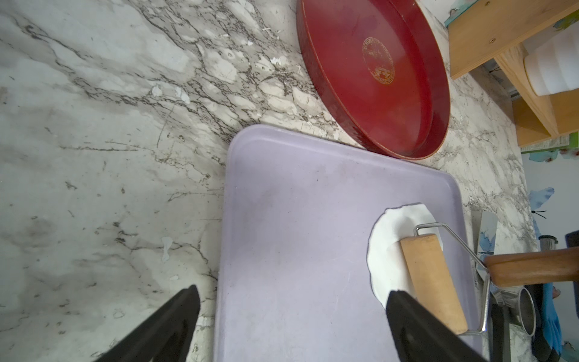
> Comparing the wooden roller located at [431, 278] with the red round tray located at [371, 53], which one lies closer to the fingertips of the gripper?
wooden roller
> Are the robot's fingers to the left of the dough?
yes
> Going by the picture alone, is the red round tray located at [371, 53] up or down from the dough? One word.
up
